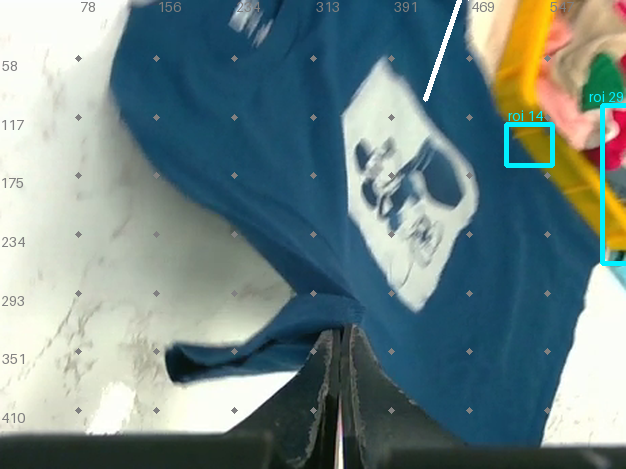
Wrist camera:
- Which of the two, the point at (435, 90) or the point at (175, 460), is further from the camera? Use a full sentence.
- Comparing the point at (435, 90) with the point at (175, 460), the object at greater depth is the point at (435, 90).
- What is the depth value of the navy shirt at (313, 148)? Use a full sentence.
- The distance from the camera to the navy shirt at (313, 148) is 0.416 m.
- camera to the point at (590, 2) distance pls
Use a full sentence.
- The point at (590, 2) lies at roughly 0.601 m from the camera.
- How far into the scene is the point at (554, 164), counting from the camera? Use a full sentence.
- The distance from the camera to the point at (554, 164) is 0.639 m.
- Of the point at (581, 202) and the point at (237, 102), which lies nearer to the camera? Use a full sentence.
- Comparing how far the point at (581, 202) and the point at (237, 102) are from the camera, the nearer is the point at (237, 102).
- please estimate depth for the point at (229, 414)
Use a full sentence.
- The point at (229, 414) has a depth from the camera of 0.381 m.
